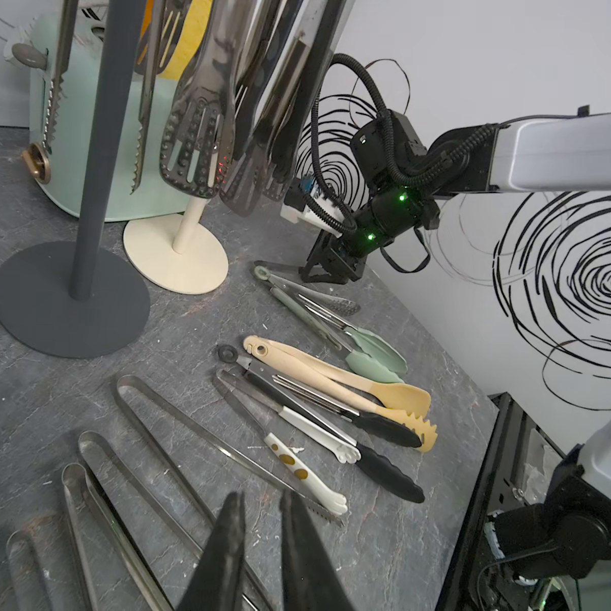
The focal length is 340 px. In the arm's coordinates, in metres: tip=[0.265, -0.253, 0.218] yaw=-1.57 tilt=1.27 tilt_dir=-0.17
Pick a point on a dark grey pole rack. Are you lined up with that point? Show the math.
Dark grey pole rack: at (94, 159)
Where the gripper would land if lowered vertically: (114, 593)
Offset right in the picture ≈ -0.103 m
Offset up in the picture ≈ 0.213 m
Picture right, in the arm's axes = (cos(yaw), sin(yaw)) = (cos(-1.57), sin(-1.57)) = (0.001, -1.000)
Picture up, in the arm's axes = (-sin(yaw), cos(yaw)) = (1.000, 0.001)
Move = offset right × picture right + offset up × picture up = -0.103 × (0.001, -1.000) + 0.213 × (1.000, 0.001) = (0.213, 0.103) m
Target = tip + move = (0.265, -0.253) + (0.213, 0.103) = (0.478, -0.150) m
Distance to move = √(0.213² + 0.103²) = 0.237 m
Lined up (within 0.02 m)? 0.237 ≥ 0.02, so no
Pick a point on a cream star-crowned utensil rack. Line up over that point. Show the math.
Cream star-crowned utensil rack: at (166, 258)
Where the gripper would land if lowered vertically: (114, 593)
Offset right in the picture ≈ -0.026 m (measured in the arm's xy plane; from this camera angle, the point appears right of the landing spot)
Offset up in the picture ≈ 0.312 m
Picture right, in the arm's axes = (cos(yaw), sin(yaw)) = (cos(-1.57), sin(-1.57)) = (0.001, -1.000)
Picture up, in the arm's axes = (-sin(yaw), cos(yaw)) = (1.000, 0.001)
Move = offset right × picture right + offset up × picture up = -0.026 × (0.001, -1.000) + 0.312 × (1.000, 0.001) = (0.312, 0.026) m
Target = tip + move = (0.265, -0.253) + (0.312, 0.026) = (0.577, -0.227) m
Distance to move = √(0.312² + 0.026²) = 0.313 m
Lined up already (within 0.02 m)? 0.313 ≥ 0.02, so no
